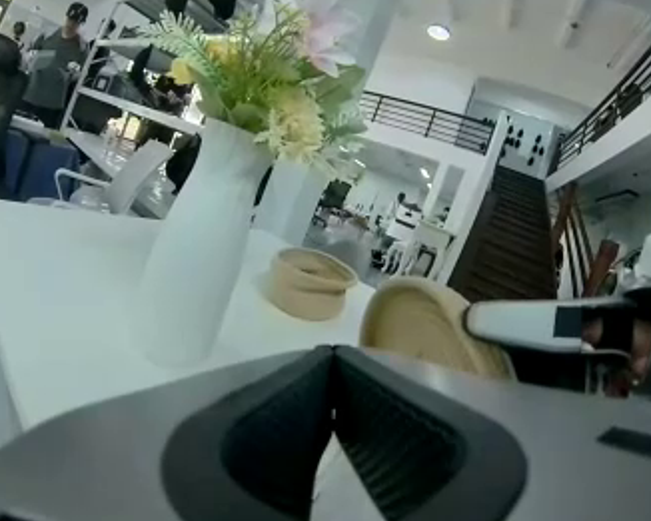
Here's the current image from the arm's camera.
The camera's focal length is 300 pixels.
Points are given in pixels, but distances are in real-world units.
* **Euclidean the spot at column 290, row 206–the spot at column 594, row 338:** 1.445 m
* **the spot at column 216, row 72 depth estimate:** 0.205 m
* **the spot at column 104, row 90 depth:** 1.863 m
* **the spot at column 224, row 142 distance from lens:** 0.234 m
* **the spot at column 290, row 206 distance to camera:** 1.511 m
* **direct distance the spot at column 468, row 362–the spot at column 216, row 72:** 0.291 m
* **camera-to-spot at column 296, row 46 distance:** 0.180 m
